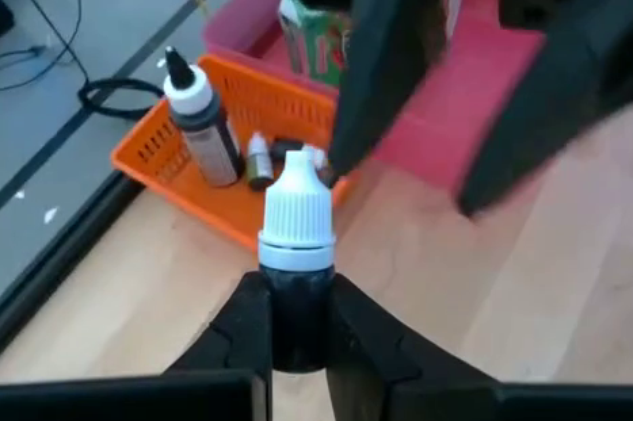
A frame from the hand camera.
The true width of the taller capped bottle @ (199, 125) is 0.031 m.
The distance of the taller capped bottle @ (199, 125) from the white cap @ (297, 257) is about 0.199 m.
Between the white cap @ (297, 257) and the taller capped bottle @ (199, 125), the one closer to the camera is the white cap.
